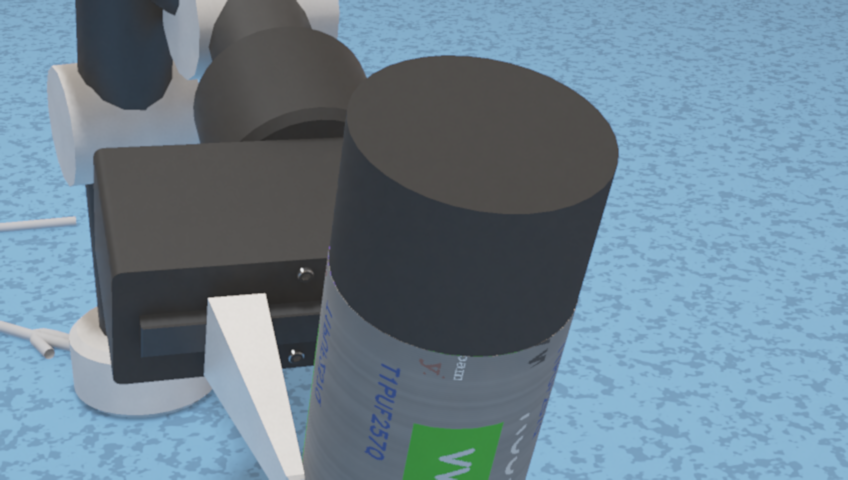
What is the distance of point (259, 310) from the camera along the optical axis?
14.64 inches

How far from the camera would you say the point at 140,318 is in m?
0.375

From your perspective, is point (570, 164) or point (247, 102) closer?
point (570, 164)

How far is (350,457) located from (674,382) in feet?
1.237

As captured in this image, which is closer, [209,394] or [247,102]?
[247,102]

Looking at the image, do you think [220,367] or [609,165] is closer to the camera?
[609,165]

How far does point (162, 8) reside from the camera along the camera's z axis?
53.5 centimetres

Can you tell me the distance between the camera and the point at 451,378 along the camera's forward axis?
28.5cm

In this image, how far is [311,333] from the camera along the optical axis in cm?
39.2

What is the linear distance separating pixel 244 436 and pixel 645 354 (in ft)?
1.188

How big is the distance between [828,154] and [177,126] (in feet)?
1.895

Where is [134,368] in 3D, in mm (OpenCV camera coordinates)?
(-88, 39, 389)

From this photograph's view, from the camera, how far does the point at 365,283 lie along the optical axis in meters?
0.280

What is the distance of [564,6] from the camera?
139.3 centimetres

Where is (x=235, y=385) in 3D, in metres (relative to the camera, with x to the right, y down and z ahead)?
(-0.053, 0.041, 0.364)

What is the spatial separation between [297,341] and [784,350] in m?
0.380

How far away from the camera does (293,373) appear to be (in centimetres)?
66.2

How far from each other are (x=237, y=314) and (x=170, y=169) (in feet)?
0.202

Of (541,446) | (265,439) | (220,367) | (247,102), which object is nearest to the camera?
(265,439)

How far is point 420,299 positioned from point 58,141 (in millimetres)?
366

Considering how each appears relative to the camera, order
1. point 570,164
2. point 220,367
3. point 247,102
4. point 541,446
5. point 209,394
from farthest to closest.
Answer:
point 209,394, point 541,446, point 247,102, point 220,367, point 570,164

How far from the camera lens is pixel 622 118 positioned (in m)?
1.047

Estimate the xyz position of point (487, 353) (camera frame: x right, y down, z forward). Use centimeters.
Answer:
(1.4, 2.5, 28.2)
